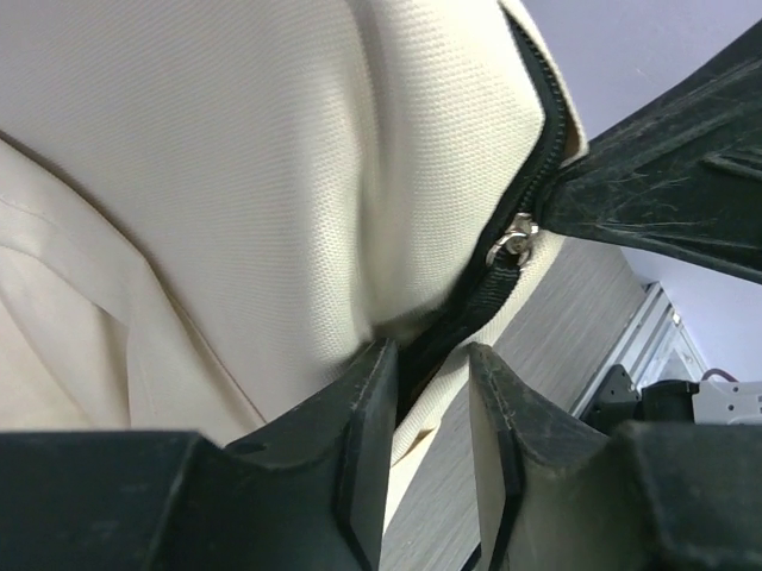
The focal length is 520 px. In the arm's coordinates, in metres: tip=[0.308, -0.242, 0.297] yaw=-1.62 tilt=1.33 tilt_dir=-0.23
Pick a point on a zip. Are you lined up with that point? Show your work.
Zip: at (494, 286)
Going straight down, the gripper lands at: (428, 349)
Offset right in the picture ~ 0.000 m
Offset up in the picture ~ 0.009 m
Picture right, in the arm's axes = (cos(yaw), sin(yaw)) = (cos(-1.62), sin(-1.62)) = (-0.049, -0.999)
Picture up, in the arm's axes = (-sin(yaw), cos(yaw)) = (0.999, -0.049)
Move = offset right * picture right + offset up * picture up = 0.000 * (-0.049, -0.999) + 0.009 * (0.999, -0.049) = (0.009, 0.000) m
New position = tip + move = (0.308, -0.242) + (0.009, 0.000) = (0.317, -0.242) m
Length of the move = sqrt(0.009**2 + 0.000**2) = 0.009 m
Lined up (within 0.02 m)? 0.009 < 0.02, so yes
